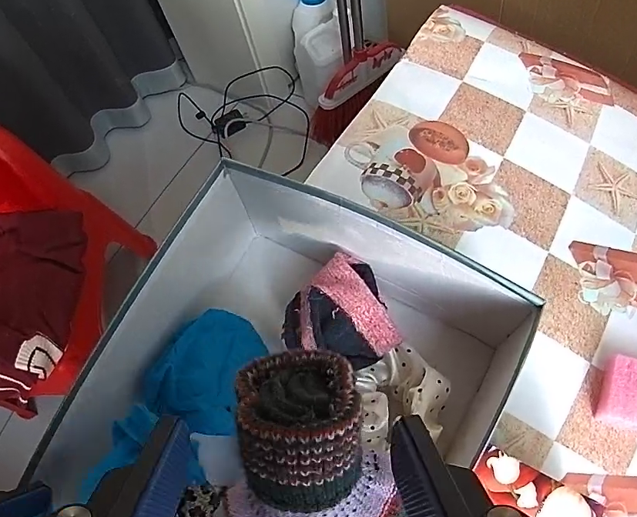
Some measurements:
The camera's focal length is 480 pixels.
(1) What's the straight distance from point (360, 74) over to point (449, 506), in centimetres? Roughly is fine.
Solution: 90 centimetres
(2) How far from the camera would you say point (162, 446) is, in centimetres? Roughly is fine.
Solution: 10 centimetres
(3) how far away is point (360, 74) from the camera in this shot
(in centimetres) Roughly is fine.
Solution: 88 centimetres
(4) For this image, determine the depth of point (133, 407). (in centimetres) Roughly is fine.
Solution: 30 centimetres
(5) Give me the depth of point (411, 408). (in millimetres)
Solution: 254 millimetres
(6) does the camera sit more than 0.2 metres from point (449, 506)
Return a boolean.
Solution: false
